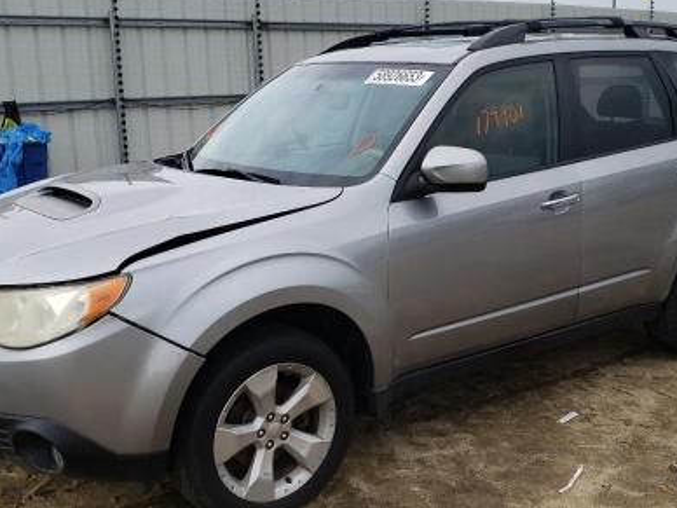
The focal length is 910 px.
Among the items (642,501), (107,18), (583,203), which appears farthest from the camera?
(107,18)

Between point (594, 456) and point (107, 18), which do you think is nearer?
point (594, 456)

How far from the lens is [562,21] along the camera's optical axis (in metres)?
4.52

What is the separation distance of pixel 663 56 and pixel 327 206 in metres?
2.48

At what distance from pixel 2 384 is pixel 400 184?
1619 millimetres

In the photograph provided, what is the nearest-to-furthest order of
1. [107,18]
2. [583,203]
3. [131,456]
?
[131,456] → [583,203] → [107,18]

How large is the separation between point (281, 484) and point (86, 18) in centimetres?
894

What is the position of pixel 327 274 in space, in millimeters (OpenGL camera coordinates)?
(-40, -77, -3332)

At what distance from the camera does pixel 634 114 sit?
463 centimetres

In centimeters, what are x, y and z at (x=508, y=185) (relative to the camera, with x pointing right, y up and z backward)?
(74, 30, -396)

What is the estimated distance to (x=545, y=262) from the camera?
409cm

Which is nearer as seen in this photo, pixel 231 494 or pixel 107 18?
pixel 231 494

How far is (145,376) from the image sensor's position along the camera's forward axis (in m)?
2.96

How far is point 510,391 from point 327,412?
1.53 m

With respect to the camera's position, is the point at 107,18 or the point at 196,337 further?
the point at 107,18

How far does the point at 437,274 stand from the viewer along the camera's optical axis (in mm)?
3685

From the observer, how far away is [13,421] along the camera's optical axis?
2.95m

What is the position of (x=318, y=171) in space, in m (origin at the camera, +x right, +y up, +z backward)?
(-0.08, 0.33, -3.71)

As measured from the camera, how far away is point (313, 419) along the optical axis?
138 inches

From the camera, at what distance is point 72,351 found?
2.87 metres

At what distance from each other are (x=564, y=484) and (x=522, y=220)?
1.13m

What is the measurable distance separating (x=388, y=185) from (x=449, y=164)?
262 mm

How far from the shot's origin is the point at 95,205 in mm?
3463
